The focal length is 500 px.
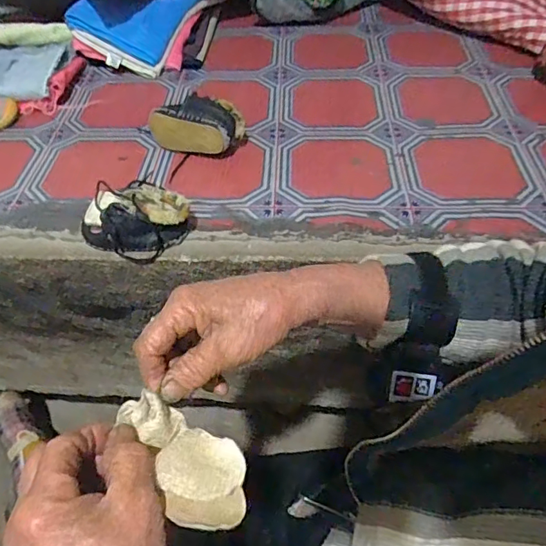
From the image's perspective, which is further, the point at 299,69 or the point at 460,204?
the point at 299,69

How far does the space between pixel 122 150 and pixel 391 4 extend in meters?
0.619

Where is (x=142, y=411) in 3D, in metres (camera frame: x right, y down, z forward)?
(-0.084, 0.089, 0.319)

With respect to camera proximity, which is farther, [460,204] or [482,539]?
[460,204]

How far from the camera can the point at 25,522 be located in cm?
23.7

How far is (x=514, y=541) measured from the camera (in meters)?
0.215

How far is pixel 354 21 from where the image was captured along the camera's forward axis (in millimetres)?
967

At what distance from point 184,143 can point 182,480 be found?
49.3 centimetres

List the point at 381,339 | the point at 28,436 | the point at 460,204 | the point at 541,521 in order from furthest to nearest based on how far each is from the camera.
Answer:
the point at 28,436
the point at 460,204
the point at 381,339
the point at 541,521

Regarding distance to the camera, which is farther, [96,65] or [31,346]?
[96,65]

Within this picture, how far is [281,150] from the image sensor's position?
27.40 inches

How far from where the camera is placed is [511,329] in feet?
1.199

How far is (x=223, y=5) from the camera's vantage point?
0.926 meters

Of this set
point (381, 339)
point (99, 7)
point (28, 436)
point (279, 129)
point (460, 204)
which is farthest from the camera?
point (28, 436)

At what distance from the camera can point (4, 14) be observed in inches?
34.24

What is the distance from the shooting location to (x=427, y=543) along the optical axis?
0.822ft

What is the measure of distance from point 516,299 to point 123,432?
28.0 cm

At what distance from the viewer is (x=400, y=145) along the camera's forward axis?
0.698 metres

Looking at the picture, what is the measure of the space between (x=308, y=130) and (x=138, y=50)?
331mm

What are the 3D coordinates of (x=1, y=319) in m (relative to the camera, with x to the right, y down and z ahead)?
(-0.385, 0.066, 0.698)

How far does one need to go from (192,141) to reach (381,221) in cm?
27.5

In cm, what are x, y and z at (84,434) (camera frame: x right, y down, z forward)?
(-10.9, 9.4, 28.6)

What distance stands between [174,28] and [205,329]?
2.354 ft
